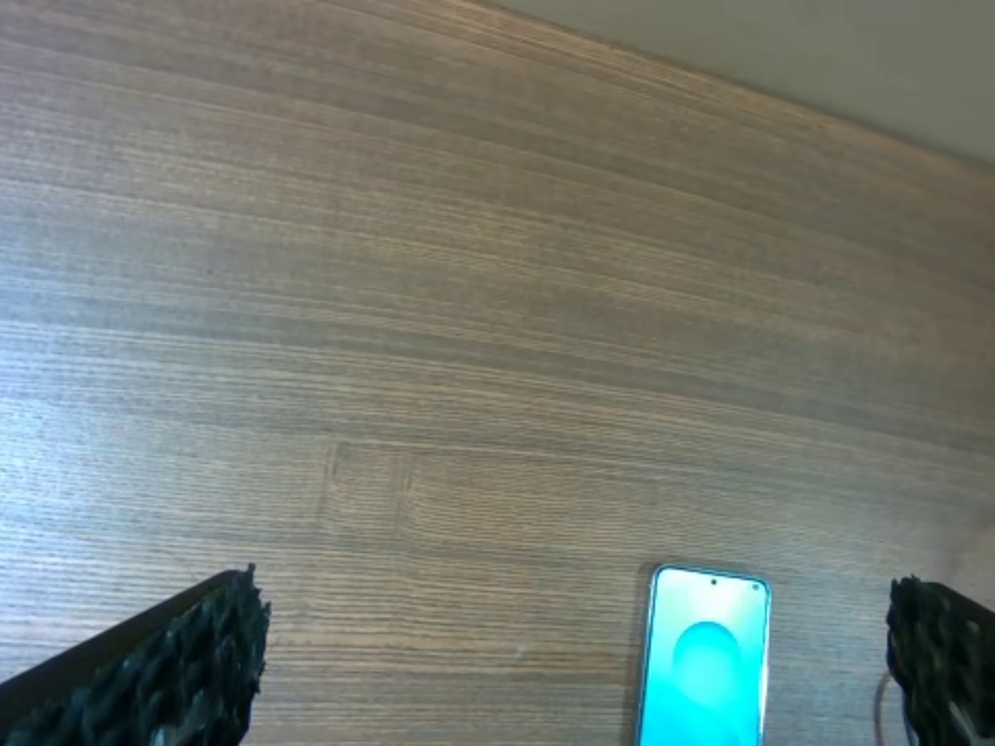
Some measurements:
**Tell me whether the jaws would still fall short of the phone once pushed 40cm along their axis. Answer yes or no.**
No.

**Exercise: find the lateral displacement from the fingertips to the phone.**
About 6.5cm to the right.

